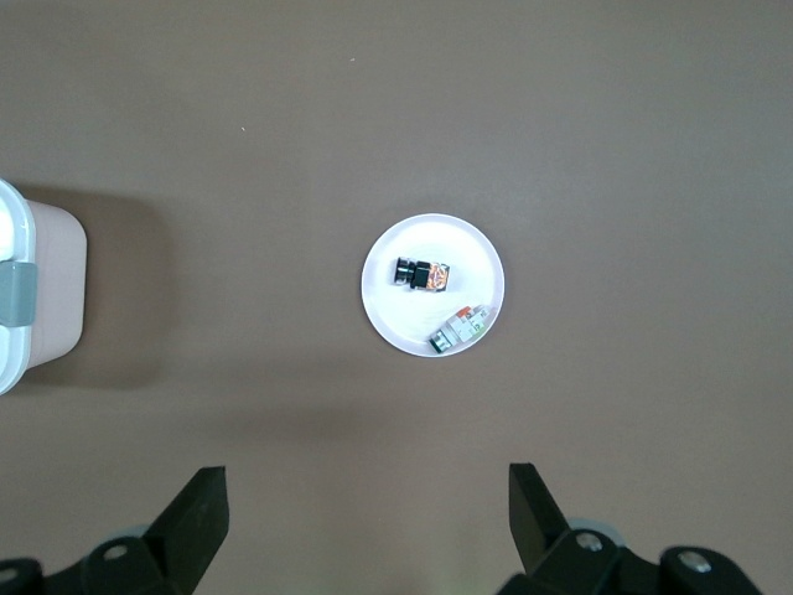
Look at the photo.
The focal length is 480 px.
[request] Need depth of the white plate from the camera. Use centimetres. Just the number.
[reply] 63.4
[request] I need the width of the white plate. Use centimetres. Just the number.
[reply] 18.3
